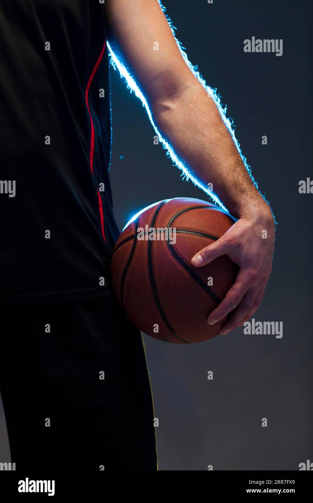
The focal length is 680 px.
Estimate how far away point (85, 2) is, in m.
1.133
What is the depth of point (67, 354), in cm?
108.4
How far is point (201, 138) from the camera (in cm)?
115.2
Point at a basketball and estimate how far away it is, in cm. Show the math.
Pixel: (172, 270)
Endpoints: (168, 341), (177, 197)
Size in the image = √((177 - 168)² + (341 - 197)²) = 144 px
Real size ≈ 24.0 cm
Distance = focal length · real size / size in the image = 680 · 24.0 / 144 = 113.3 cm
